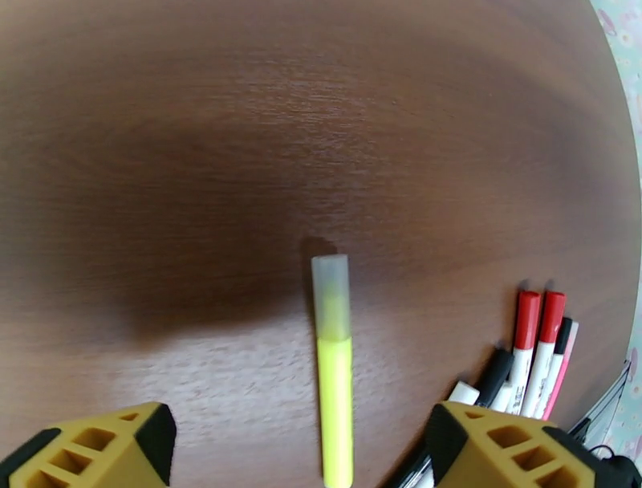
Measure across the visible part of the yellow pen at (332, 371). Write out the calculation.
Physical size ≈ 1.6 cm
Endpoints: (318, 372), (353, 370)
Size in pixels = √((353 - 318)² + (372 - 370)²) = 35 px
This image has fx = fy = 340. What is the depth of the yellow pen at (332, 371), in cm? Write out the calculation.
Distance from the camera = focal length × physical size / size in pixels = 340 × 1.6 / 35 = 15.5 cm
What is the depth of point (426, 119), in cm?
15.6
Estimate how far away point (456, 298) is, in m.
0.172
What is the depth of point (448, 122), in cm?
16.0
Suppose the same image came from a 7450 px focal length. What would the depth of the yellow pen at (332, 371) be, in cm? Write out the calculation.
Distance from the camera = focal length × physical size / size in pixels = 7450 × 1.6 / 35 = 340.6 cm
